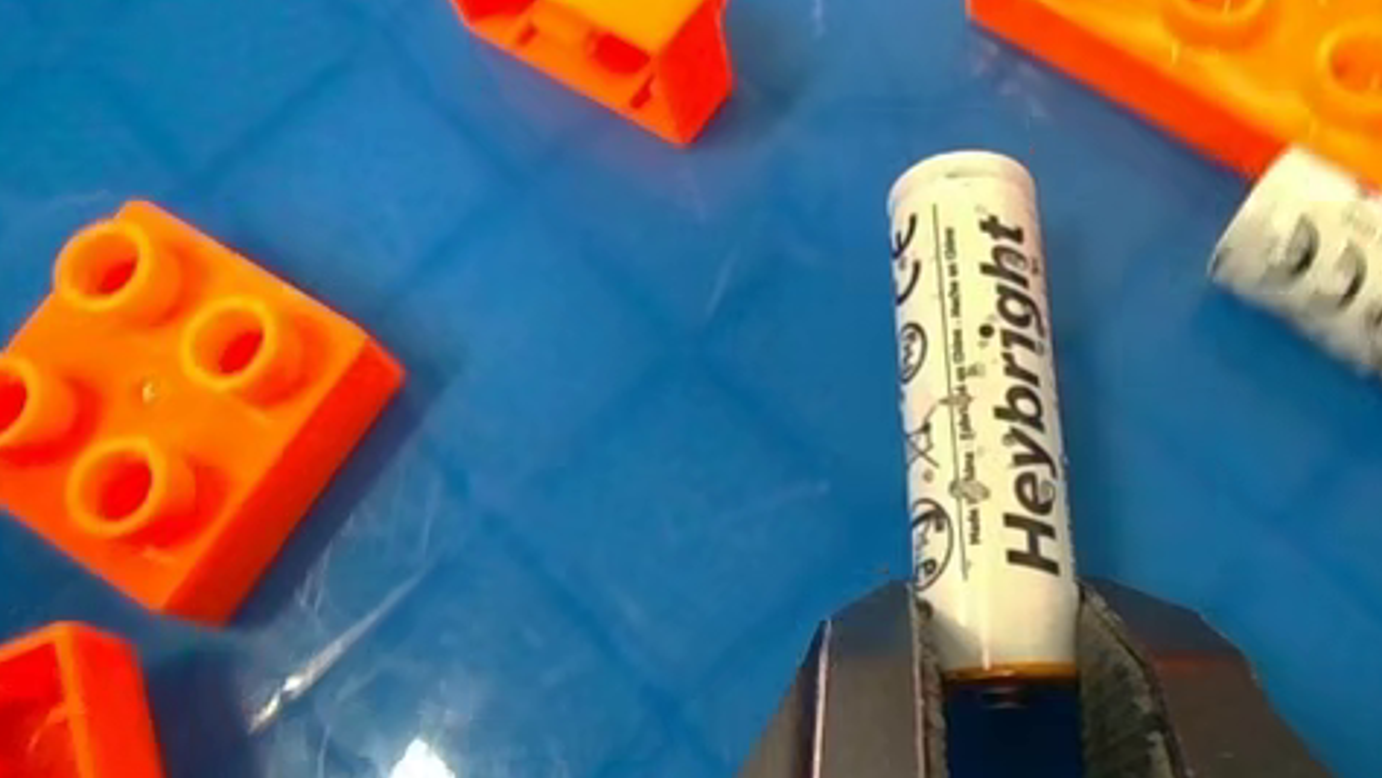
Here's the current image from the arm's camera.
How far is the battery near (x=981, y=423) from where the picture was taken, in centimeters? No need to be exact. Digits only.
10

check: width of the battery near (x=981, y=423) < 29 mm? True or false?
true

